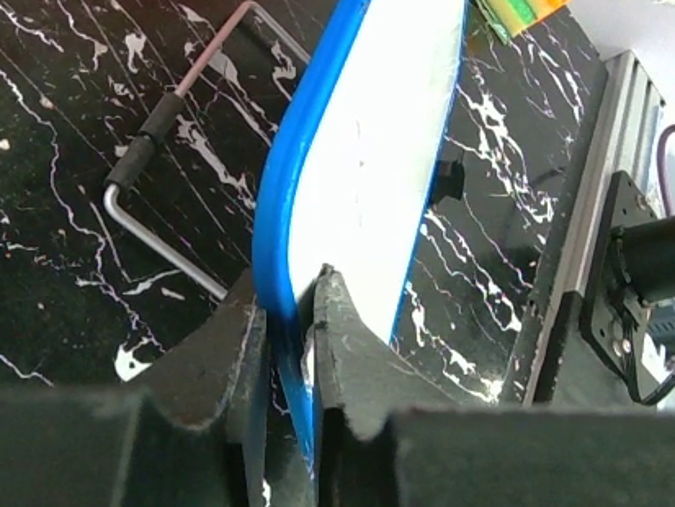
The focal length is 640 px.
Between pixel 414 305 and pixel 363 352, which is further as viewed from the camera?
pixel 414 305

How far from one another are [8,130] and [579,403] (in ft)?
1.288

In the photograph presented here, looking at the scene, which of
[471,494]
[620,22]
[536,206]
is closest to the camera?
[471,494]

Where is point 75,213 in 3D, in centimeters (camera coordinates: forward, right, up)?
(24.6, -10.4, 1.6)

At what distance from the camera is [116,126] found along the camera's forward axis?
26.8 cm

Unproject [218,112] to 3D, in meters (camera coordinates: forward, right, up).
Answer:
(0.307, -0.059, 0.070)

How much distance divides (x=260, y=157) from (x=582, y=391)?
0.288 metres

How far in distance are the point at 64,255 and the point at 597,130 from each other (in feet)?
1.772

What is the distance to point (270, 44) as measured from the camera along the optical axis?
0.344 m

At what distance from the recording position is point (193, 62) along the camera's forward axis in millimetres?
305

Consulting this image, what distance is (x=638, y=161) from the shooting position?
65.0 cm

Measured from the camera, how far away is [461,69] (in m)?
0.472

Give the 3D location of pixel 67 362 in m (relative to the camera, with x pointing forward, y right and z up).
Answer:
(0.231, -0.099, -0.040)

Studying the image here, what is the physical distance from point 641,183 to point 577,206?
13.3cm

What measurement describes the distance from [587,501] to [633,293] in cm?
54.2

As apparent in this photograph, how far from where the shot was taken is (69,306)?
0.236 meters

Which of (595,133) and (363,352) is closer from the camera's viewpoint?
(363,352)

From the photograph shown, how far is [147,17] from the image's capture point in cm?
29.3

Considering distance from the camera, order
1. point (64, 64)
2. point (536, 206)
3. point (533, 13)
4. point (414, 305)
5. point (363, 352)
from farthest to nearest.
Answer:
point (533, 13) > point (536, 206) > point (414, 305) > point (64, 64) > point (363, 352)

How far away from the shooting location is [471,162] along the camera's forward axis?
44.9 centimetres

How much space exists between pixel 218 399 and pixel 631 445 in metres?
0.053

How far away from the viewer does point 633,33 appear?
71.5 cm

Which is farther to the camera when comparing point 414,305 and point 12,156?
point 414,305
